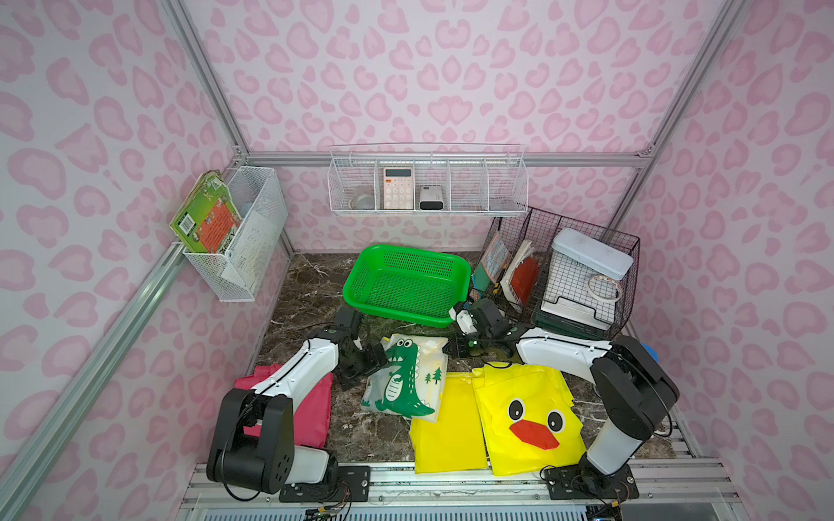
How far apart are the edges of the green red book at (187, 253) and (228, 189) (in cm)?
18.6
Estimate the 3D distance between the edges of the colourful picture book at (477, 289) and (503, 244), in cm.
20.7
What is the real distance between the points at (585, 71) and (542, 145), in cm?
20.0
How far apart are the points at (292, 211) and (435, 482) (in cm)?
94.2
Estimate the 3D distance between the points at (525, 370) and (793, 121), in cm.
75.4
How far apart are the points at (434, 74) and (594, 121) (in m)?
0.47
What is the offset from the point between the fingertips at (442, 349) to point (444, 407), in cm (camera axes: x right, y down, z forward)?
0.2, 13.8, -5.0
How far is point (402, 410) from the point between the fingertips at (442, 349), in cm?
18.8
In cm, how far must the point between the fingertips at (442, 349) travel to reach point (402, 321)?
19.3
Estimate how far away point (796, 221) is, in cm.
61.9
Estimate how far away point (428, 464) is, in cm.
77.5
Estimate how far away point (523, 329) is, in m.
0.69
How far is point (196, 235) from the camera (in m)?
0.70
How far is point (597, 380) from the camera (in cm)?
48.7
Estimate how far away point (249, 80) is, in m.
0.82
